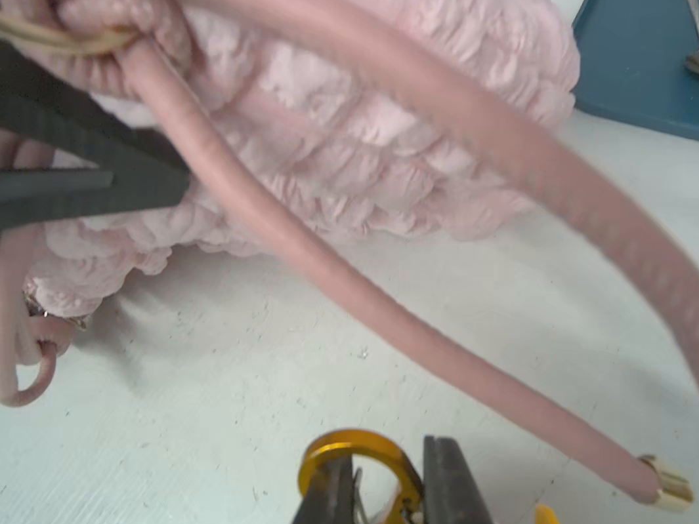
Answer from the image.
The arm's lateral step to align the jaws with the gold carabiner clip near <354, 439> is 0.3 centimeters left.
The vertical component of the gold carabiner clip near <354, 439>'s offset from the gripper axis, in the wrist image, is 0.6 centimeters up.
